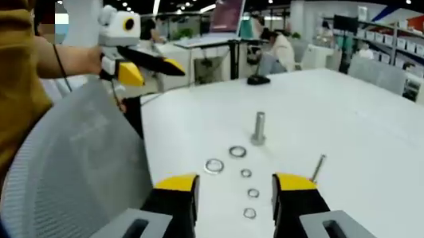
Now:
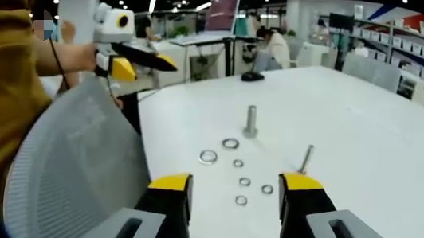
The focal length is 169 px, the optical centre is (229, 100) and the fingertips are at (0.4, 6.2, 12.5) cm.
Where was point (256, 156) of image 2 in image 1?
[264, 165]
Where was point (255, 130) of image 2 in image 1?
[263, 137]
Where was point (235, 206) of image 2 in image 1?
[243, 219]
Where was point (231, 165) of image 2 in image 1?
[239, 175]
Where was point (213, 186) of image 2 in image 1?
[220, 196]
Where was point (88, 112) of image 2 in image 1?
[90, 115]
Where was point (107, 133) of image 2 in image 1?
[111, 135]
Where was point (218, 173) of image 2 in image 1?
[225, 182]
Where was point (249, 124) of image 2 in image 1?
[256, 131]
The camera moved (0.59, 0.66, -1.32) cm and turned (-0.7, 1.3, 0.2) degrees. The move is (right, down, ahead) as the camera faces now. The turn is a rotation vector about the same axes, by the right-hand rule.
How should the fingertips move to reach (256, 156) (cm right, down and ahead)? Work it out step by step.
Match in image 1: (264, 165)
Lens distortion: small
With the camera's turn undone = (264, 165) rotated by (0.7, -1.3, -0.2) degrees = (260, 162)
Parallax in y = 162 - 156 = 6 px, too small to triangulate
Depth by eye ≈ 29.6 cm
Right of the camera ≈ 4.9 cm
Down from the camera ≈ 10.2 cm
From the fingertips = (right, down, depth) - fingertips = (4.9, 10.2, 29.6) - (0.4, 6.2, 12.5) = (4.5, 4.0, 17.1) cm
Between the fingers? no
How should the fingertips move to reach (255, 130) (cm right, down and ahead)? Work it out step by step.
Match in image 1: (263, 137)
Lens distortion: small
With the camera's turn undone = (263, 137) rotated by (0.7, -1.3, -0.2) degrees = (259, 135)
Parallax in y = 135 - 130 = 5 px, too small to triangulate
Depth by eye ≈ 35.3 cm
Right of the camera ≈ 5.6 cm
Down from the camera ≈ 6.3 cm
From the fingertips = (right, down, depth) - fingertips = (5.6, 6.3, 35.3) - (0.4, 6.2, 12.5) = (5.2, 0.1, 22.8) cm
Between the fingers? no
